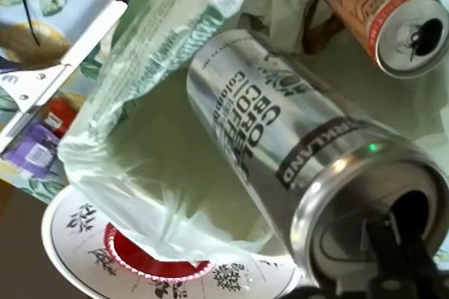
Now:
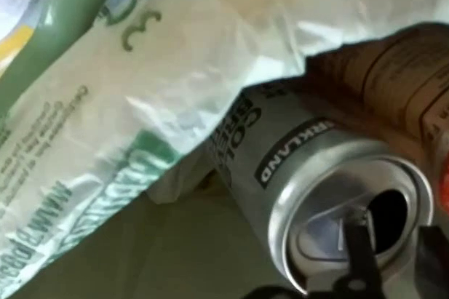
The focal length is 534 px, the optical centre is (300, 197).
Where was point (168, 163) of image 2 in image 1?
[219, 22]
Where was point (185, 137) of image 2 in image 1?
[227, 9]
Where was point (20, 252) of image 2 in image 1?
[153, 65]
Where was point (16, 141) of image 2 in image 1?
[153, 11]
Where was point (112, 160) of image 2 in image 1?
[195, 19]
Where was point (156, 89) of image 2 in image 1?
out of view
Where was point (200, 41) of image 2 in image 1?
out of view
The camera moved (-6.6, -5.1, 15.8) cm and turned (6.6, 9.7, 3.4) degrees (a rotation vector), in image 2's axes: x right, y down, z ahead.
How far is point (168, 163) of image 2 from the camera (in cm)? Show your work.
In image 1: (219, 22)
Lens distortion: small
Corrected for the turn = (219, 22) rotated by (-6.6, -9.7, -3.4) degrees = (118, 90)
Disparity in y = 90 − 163 = -73 px
Pixels from centre = 90 − 197 = -107 px
Depth = (focal length × move down − pixels from centre × move ahead) / disparity = (534 × (-5.1) − (-107) × 15.8) / (-73) = (-2723.4 − (-1690.6)) / (-73) = -1032.8 / (-73) = 14.1 cm
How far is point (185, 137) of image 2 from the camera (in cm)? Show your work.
In image 1: (227, 9)
Lens distortion: small
Corrected for the turn = (227, 9) rotated by (-6.6, -9.7, -3.4) degrees = (126, 77)
Disparity in y = 77 − 137 = -60 px
Pixels from centre = 77 − 197 = -120 px
Depth = (focal length × move down − pixels from centre × move ahead) / disparity = (534 × (-5.1) − (-120) × 15.8) / (-60) = (-2723.4 − (-1896)) / (-60) = -827.4 / (-60) = 13.8 cm
